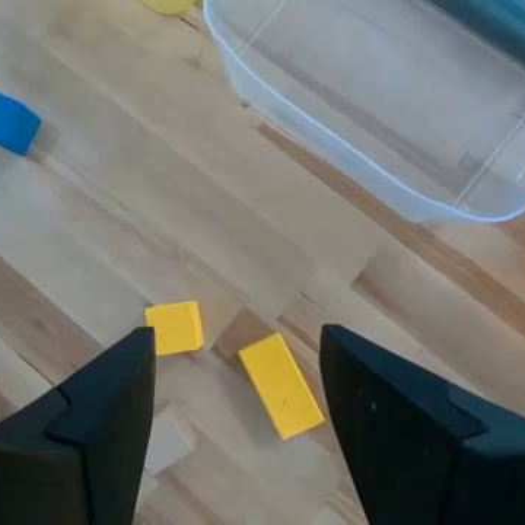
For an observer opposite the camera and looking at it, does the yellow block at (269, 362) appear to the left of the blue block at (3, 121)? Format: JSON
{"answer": "yes"}

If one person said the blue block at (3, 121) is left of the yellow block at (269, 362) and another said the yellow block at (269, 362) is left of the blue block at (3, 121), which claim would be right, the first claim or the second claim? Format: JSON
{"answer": "the first claim"}

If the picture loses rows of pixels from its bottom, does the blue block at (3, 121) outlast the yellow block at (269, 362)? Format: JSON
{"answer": "yes"}

